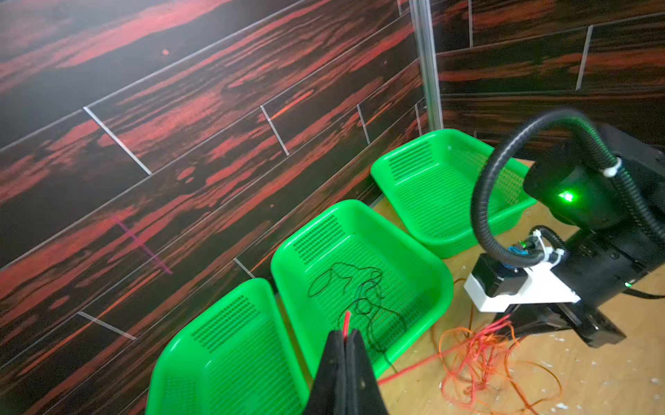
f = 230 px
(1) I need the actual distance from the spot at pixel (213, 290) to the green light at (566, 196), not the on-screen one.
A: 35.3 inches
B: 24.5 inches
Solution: B
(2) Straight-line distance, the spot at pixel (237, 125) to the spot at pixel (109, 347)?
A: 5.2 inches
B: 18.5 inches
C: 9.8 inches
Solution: B
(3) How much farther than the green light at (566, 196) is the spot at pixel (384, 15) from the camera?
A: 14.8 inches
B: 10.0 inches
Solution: A
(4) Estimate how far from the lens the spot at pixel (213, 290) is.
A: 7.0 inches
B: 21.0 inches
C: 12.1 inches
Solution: B
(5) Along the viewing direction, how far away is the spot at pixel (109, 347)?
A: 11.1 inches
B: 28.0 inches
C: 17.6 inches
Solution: C
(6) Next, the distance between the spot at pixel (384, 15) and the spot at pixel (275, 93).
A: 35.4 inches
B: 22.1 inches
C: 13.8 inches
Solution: C
